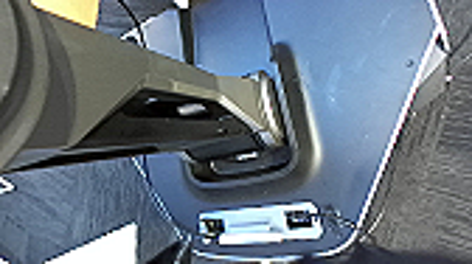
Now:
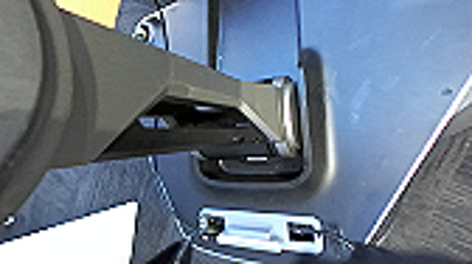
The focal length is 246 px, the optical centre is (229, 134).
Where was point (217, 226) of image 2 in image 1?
[217, 228]
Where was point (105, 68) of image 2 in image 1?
[81, 61]
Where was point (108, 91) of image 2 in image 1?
[86, 81]
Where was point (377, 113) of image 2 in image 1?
[351, 93]
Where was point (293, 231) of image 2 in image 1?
[291, 220]
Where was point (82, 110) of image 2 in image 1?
[63, 97]
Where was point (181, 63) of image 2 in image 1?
[158, 59]
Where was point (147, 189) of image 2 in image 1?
[144, 209]
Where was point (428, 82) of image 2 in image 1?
[392, 58]
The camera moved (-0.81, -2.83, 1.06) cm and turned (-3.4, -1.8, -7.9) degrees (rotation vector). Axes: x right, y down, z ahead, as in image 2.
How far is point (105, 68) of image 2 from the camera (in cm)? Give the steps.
Same point in image 1: (81, 61)
Lens distortion: small
With the camera's turn undone = (81, 61) rotated by (3.4, 1.8, 7.9) degrees = (101, 27)
Disparity in y = 27 - 68 = -41 px
Pixels from centre = 27 - 134 = -107 px
Depth = (focal length · move down - pixels from centre · move ahead) / disparity = (246 · (-2.83) - (-107) · 1.06) / (-41) = (-696.18 - (-113.42)) / (-41) = -582.76 / (-41) = 14.2 cm
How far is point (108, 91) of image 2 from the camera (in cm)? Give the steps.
Same point in image 1: (86, 81)
Lens distortion: small
With the camera's turn undone = (86, 81) rotated by (3.4, 1.8, 7.9) degrees = (103, 48)
Disparity in y = 48 - 91 = -43 px
Pixels from centre = 48 - 134 = -86 px
Depth = (focal length · move down - pixels from centre · move ahead) / disparity = (246 · (-2.83) - (-86) · 1.06) / (-43) = (-696.18 - (-91.16)) / (-43) = -605.02 / (-43) = 14.1 cm
